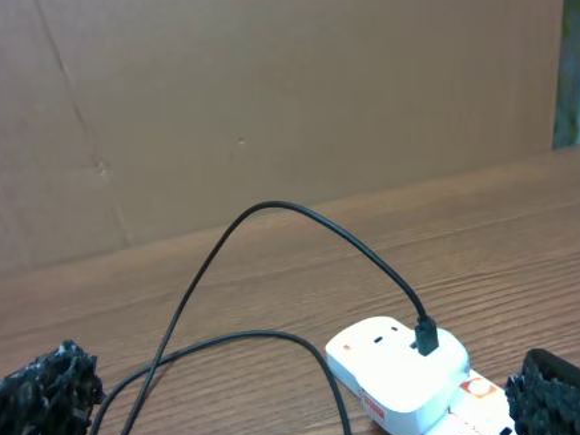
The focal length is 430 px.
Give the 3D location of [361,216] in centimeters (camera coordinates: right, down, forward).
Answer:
(9.7, -0.2, 58.5)

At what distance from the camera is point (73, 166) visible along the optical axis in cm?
59.5

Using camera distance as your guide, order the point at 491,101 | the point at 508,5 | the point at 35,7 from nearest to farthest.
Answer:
the point at 35,7, the point at 508,5, the point at 491,101

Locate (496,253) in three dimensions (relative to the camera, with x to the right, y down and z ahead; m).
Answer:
(0.219, 0.038, 0.446)

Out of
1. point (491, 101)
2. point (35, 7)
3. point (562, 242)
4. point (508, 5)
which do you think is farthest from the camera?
point (491, 101)

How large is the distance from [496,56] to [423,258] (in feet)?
1.118

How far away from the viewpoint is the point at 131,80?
56.1cm

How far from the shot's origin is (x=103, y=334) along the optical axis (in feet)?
1.489

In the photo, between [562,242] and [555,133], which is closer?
[562,242]

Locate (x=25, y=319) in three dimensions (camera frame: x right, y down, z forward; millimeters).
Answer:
(-303, 118, 510)

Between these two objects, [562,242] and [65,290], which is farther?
[65,290]

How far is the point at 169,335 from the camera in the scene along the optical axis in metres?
0.418

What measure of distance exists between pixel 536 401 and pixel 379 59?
22.15 inches

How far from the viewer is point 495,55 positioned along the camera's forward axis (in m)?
0.596

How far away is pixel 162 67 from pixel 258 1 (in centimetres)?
14.7

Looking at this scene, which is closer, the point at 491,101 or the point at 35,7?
the point at 35,7

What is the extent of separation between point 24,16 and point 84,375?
1.897 ft

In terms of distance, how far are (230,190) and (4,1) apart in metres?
0.348

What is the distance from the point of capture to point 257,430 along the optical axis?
0.310m

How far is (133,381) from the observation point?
0.381m

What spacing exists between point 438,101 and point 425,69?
0.051m

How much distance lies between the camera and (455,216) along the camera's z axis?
534 mm

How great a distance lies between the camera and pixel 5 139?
0.572 metres
